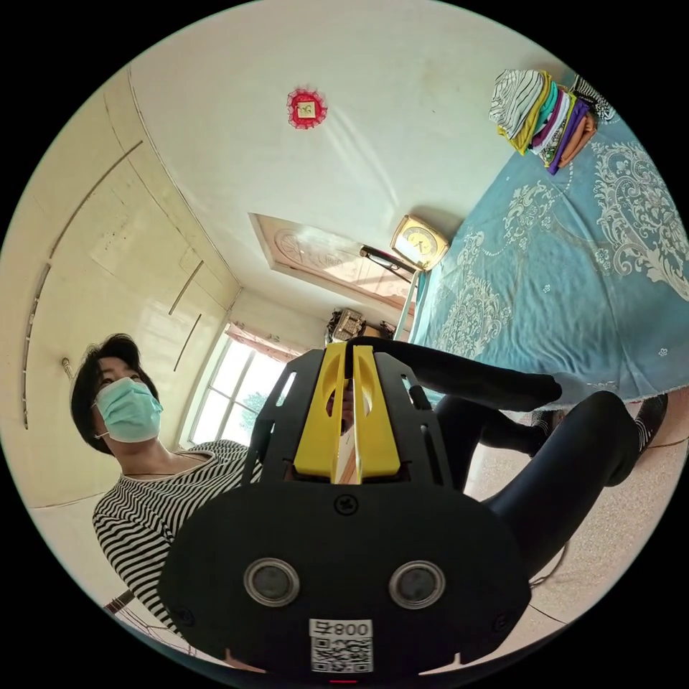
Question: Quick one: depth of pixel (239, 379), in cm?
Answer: 433.1 cm

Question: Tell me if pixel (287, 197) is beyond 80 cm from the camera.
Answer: yes

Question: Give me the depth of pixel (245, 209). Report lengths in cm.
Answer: 190.9 cm

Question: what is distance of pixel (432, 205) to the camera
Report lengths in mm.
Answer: 1212 mm

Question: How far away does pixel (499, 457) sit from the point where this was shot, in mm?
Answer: 924 mm

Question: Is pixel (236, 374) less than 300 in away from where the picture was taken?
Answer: yes

